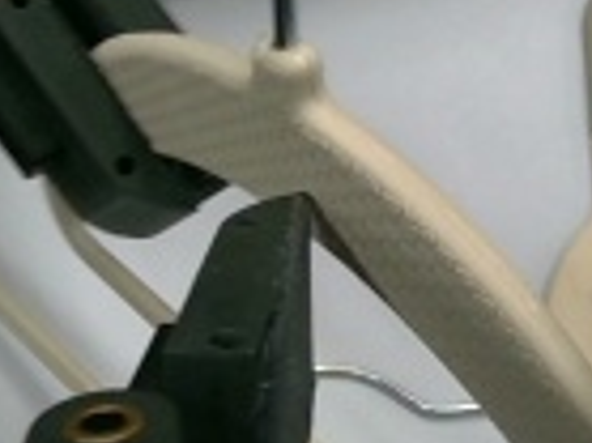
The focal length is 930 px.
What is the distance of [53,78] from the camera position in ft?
0.433

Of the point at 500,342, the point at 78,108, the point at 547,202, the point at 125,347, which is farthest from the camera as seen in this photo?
the point at 547,202

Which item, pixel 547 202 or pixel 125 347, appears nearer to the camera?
pixel 125 347

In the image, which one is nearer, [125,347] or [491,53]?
[125,347]

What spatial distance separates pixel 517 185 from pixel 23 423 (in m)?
0.164

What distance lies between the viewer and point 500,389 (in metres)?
0.107

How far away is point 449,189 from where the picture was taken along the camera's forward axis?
297mm

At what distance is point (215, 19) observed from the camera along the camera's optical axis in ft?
1.198

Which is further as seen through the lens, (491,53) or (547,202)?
(491,53)

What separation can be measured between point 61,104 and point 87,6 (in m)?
0.019

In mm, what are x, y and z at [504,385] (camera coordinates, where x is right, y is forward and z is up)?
(23, 101, -18)

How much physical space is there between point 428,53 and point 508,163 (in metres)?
0.065

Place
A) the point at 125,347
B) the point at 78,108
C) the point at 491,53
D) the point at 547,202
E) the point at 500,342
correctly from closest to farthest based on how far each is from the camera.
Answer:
the point at 500,342, the point at 78,108, the point at 125,347, the point at 547,202, the point at 491,53

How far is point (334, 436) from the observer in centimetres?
23.8

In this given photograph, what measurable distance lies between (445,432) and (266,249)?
16.2 centimetres

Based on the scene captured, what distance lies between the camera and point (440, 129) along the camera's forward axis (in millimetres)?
318

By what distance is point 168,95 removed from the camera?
0.130m

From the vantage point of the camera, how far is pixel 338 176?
0.118 metres

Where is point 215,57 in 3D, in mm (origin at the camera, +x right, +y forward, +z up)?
(-10, 123, 22)

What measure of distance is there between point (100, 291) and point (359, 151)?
17.5 cm

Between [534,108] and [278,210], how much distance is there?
0.224 meters

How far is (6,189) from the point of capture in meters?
0.305

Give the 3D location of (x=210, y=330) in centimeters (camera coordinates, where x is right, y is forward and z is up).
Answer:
(-0.7, 7.7, -0.9)
